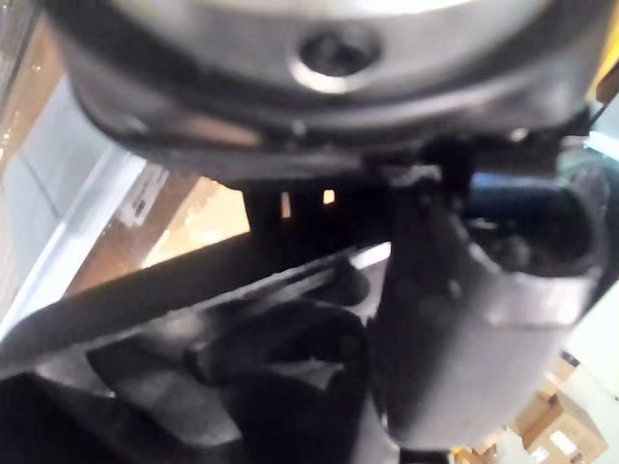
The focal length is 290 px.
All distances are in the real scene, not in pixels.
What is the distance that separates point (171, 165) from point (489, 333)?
0.063 meters

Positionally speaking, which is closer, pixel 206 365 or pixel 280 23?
pixel 280 23

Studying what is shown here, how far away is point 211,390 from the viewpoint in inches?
4.13

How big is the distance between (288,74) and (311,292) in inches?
3.11

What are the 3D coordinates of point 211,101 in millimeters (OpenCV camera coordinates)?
(-17, -22, 43)

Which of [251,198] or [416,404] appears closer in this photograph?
[416,404]

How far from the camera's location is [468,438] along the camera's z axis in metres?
0.064

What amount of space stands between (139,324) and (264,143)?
0.202 feet

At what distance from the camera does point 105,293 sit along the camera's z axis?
83 mm

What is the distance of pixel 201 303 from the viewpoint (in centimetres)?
8.0

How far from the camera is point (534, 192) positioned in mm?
46

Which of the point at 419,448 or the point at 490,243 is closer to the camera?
the point at 490,243

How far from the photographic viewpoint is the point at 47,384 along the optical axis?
0.086 m

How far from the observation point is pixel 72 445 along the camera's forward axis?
0.087 m

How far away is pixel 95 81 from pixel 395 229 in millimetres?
57

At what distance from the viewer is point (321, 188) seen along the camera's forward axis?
6.1 cm

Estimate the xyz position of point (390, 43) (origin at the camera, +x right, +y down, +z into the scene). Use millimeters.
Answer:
(9, -27, 39)

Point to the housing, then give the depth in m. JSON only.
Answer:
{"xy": [328, 58], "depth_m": 0.041}
